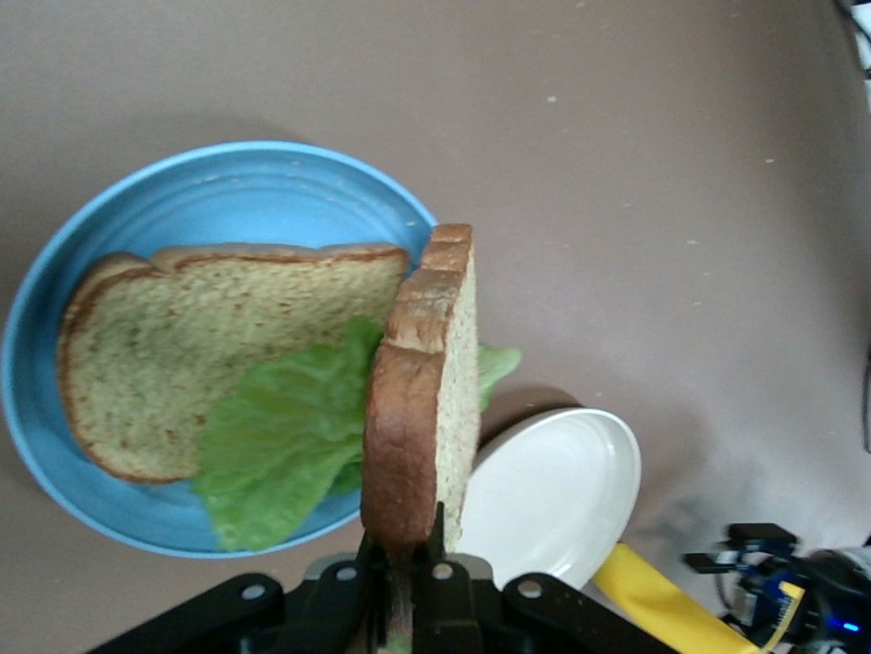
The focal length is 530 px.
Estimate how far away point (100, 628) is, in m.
0.27
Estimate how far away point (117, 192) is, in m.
0.19
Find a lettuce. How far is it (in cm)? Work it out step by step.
Location: (281, 436)
Edge pixels: (263, 363), (328, 493)
Span in pixels = √((328 − 263)² + (493 − 363)²) = 145 px
Physical span ≈ 5.9 cm
Depth = focal length × physical span / span in pixels = 530 × 5.9 / 145 = 21.6 cm
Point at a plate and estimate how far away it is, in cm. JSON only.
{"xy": [55, 457], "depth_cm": 21.1}
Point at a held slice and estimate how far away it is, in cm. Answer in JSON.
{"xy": [423, 383], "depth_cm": 13.4}
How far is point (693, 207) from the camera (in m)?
0.39
